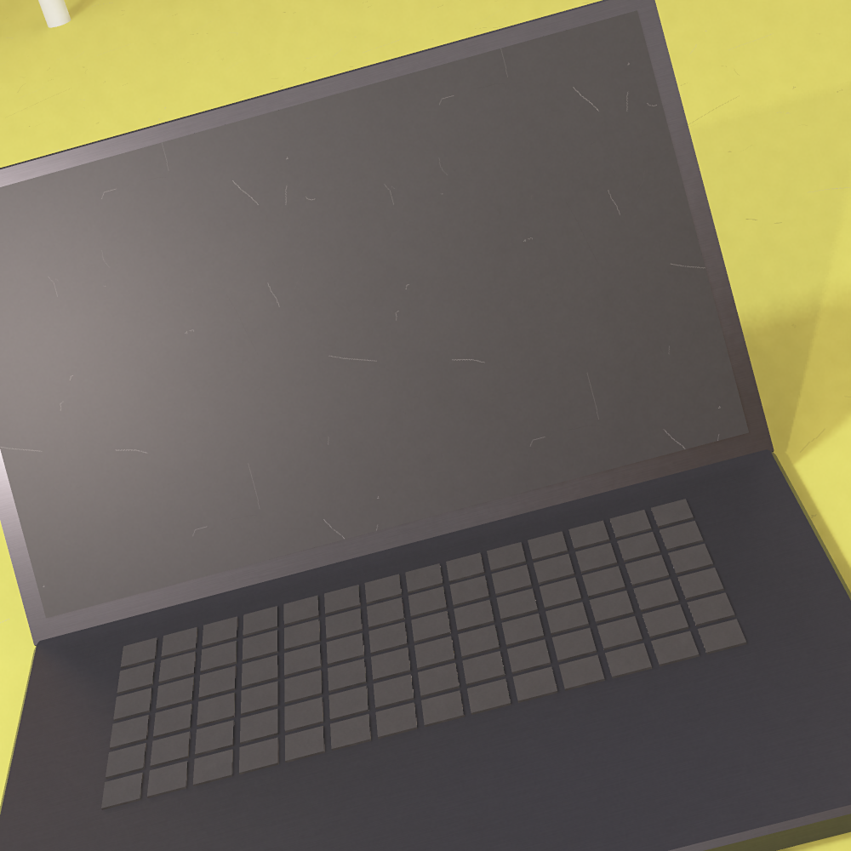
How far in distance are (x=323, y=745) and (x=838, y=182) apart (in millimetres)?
547

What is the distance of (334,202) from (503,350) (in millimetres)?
103

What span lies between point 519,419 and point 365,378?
0.074 meters

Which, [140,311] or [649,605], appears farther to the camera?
[140,311]

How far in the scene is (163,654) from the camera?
75.6 centimetres

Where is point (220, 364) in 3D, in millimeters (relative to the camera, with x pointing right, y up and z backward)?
(-95, 28, -787)

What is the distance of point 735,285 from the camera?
955mm

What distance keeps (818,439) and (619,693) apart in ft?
0.669

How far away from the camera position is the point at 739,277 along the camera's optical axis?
96.3cm

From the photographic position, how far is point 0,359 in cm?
79.1

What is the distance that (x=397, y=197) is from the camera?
2.562 ft

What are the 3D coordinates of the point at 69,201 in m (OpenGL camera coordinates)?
(-0.166, 0.104, -0.788)

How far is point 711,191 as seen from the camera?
1.079 m

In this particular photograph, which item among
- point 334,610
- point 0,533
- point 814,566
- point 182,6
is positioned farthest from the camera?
point 182,6

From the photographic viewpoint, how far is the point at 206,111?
78.4 centimetres

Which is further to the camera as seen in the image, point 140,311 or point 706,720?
point 140,311

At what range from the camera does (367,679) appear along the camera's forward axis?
2.305 feet
